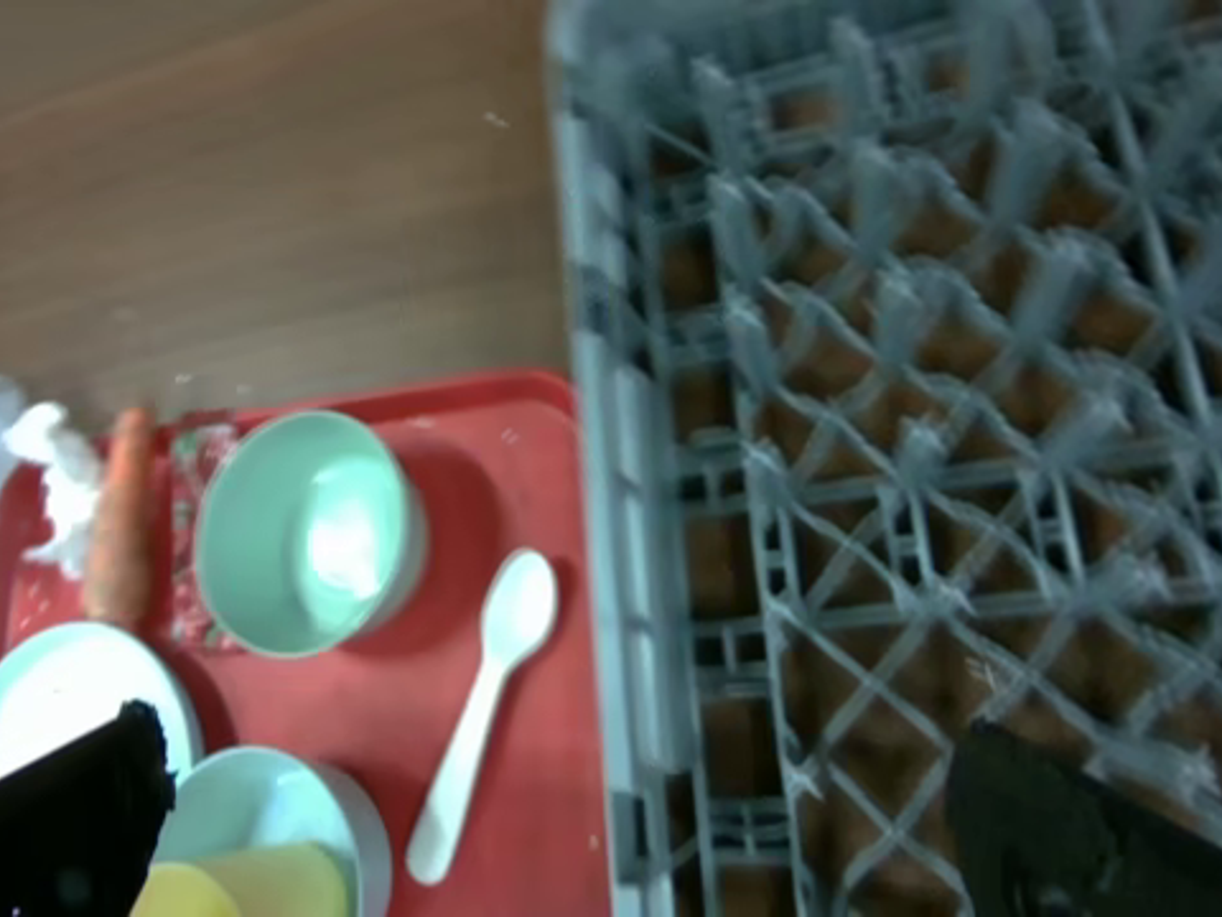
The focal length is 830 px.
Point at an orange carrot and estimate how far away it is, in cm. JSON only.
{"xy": [118, 551], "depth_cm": 45.0}
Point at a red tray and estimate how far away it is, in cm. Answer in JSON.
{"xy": [355, 709], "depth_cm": 41.1}
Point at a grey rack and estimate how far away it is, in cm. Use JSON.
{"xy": [973, 230], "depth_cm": 35.6}
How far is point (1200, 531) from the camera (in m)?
0.301
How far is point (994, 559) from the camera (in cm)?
32.4
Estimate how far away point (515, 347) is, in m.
0.433
